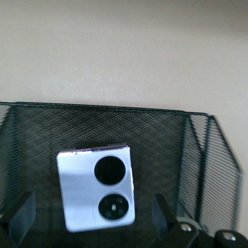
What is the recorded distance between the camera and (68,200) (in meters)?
0.20

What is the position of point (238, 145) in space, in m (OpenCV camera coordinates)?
(0.177, 0.033, 0.321)

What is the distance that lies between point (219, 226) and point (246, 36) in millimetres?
265

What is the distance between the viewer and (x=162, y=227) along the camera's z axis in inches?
4.83

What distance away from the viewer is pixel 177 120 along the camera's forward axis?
0.970 ft

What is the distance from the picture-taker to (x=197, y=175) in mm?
248

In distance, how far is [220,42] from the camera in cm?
29.9

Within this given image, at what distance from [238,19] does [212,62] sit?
0.229 ft

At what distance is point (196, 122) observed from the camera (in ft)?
0.87

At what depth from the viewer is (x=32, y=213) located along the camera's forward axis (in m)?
0.14

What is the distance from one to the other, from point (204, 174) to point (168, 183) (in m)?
0.08

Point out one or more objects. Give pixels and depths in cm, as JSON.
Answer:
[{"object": "phone", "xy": [95, 187], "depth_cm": 20.3}]

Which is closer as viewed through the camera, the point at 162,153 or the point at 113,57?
the point at 113,57

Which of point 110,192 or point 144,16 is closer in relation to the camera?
point 110,192

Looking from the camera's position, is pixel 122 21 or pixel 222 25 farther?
pixel 222 25

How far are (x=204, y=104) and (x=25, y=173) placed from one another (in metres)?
0.28

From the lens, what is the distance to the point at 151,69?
0.942 ft

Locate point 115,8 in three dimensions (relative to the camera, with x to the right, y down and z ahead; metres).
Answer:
(-0.012, -0.158, 0.271)
